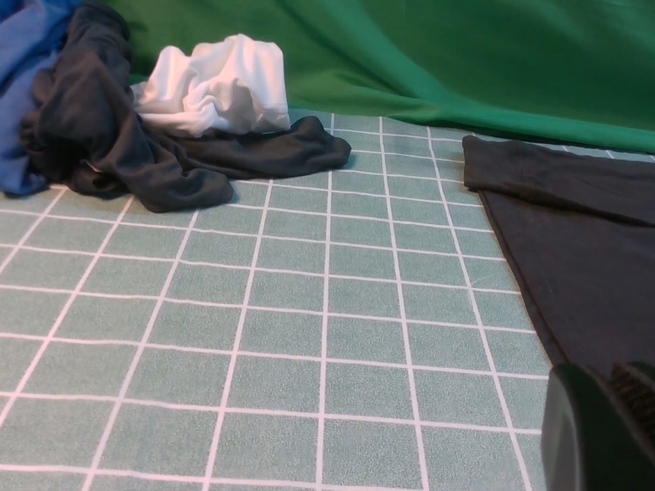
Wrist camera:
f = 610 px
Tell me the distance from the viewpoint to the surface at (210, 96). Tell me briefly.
47.9 cm, roughly.

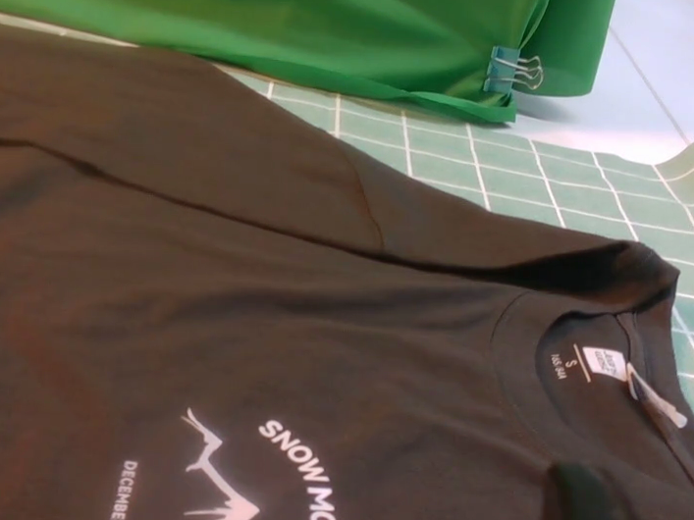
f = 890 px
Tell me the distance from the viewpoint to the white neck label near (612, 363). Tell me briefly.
41.4 cm, roughly.

